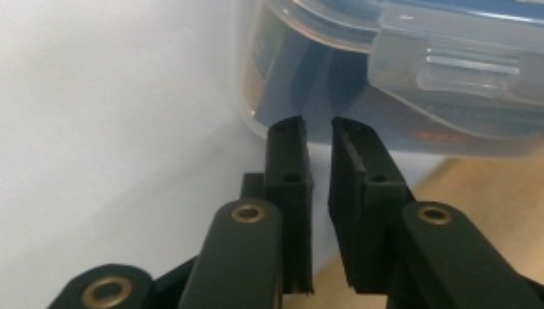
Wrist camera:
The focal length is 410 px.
<question>Check: the spot at (159,227) nearer than 5 cm to camera? Return a boolean.</question>
<answer>False</answer>
<question>Distance from camera to the spot at (471,170) minus distance to the spot at (0,40): what is it? [centimetres]</question>
<answer>3.0 cm</answer>
<question>I want to know how far the spot at (106,257) is from the camera. [centimetres]</question>
<answer>10.5 cm</answer>
<question>Judging from the image, how far is the spot at (159,227) from the spot at (0,40)? [centimetres]</question>
<answer>7.2 cm</answer>
<question>Estimate the distance between the camera and the spot at (368,208). [centimetres]</question>
<answer>7.7 cm</answer>
